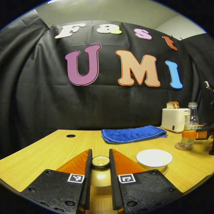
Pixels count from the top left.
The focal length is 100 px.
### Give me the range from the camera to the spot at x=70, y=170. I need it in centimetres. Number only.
7.8

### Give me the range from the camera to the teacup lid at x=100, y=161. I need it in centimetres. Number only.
11.3

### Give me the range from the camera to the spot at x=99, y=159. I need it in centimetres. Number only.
11.8

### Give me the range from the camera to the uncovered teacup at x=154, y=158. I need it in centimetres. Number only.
16.5

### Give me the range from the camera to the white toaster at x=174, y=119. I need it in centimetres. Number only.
47.4

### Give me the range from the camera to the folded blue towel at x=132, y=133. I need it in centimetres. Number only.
44.8

